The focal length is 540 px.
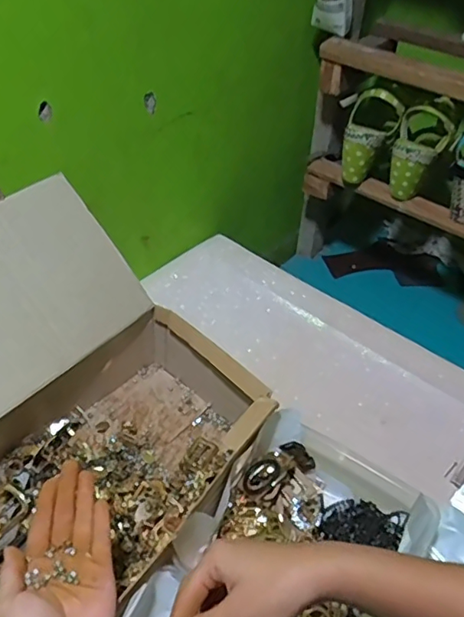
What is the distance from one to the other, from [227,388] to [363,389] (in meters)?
0.20

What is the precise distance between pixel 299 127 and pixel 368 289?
1.137 ft

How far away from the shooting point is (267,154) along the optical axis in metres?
1.03

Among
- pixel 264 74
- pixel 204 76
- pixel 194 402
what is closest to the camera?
pixel 194 402

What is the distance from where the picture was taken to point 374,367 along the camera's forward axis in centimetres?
73.9

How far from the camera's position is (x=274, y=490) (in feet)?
1.84

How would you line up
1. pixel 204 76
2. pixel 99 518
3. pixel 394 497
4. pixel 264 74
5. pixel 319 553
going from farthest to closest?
pixel 264 74 > pixel 204 76 > pixel 394 497 > pixel 99 518 > pixel 319 553

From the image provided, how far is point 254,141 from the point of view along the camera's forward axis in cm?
97.5

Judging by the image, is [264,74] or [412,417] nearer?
[412,417]

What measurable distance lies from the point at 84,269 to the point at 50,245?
0.04 meters

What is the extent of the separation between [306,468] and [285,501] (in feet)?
0.15

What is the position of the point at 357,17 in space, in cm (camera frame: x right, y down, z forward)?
(20.2, -46.7, 86.1)

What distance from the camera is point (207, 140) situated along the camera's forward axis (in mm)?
818

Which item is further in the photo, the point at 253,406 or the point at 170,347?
the point at 170,347

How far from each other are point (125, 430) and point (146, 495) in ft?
0.41

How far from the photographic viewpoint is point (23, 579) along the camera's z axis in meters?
0.40

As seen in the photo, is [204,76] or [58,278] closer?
[58,278]

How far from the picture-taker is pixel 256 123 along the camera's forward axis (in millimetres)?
954

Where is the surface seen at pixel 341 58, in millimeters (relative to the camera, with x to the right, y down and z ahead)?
(163, -375, 804)

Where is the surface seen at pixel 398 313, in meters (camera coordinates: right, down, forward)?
(0.324, 0.010, 1.051)

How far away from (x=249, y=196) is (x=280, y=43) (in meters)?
0.27

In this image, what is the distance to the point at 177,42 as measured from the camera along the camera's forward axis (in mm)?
720

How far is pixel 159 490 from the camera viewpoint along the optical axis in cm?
54.6
